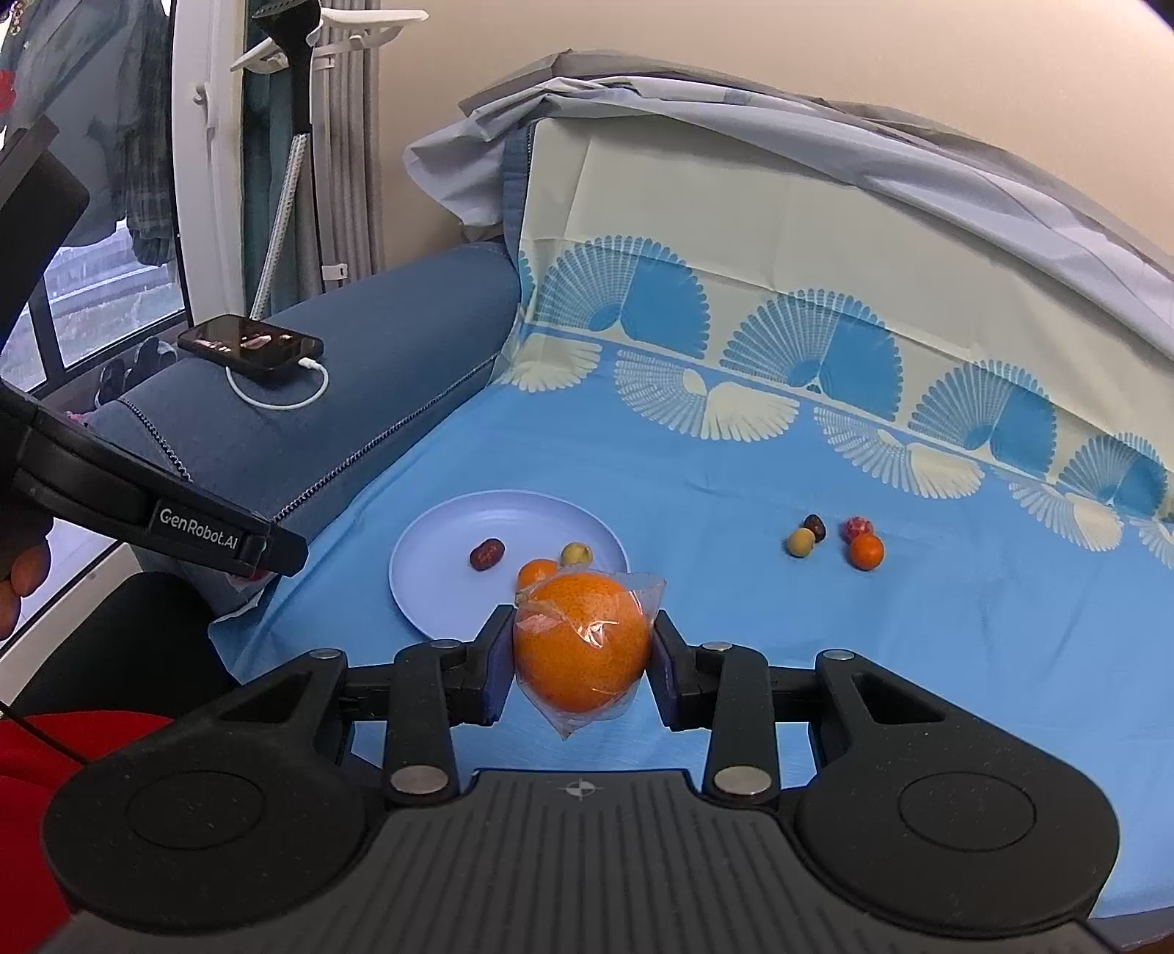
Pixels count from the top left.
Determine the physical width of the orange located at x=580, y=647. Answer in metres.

It measures about 0.033 m.

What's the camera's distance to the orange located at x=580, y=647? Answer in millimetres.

119 mm, roughly.

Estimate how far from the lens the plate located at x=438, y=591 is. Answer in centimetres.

The depth is 44.5 cm.

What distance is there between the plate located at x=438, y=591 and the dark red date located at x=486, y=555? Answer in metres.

I'd say 0.052 m.

